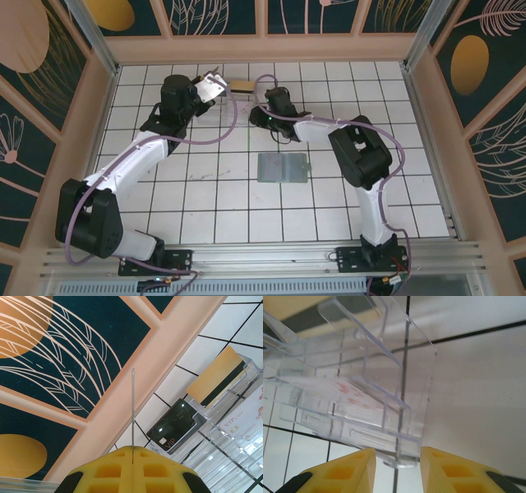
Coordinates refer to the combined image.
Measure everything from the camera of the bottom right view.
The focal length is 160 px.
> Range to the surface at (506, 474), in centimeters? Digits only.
9.8
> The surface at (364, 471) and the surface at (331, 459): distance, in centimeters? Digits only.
14.7
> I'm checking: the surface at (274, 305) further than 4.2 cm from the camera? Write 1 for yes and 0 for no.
1
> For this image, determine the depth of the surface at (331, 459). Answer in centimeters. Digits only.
19.1
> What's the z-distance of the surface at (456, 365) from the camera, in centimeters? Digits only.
12.7
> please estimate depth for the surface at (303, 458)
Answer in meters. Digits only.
0.225
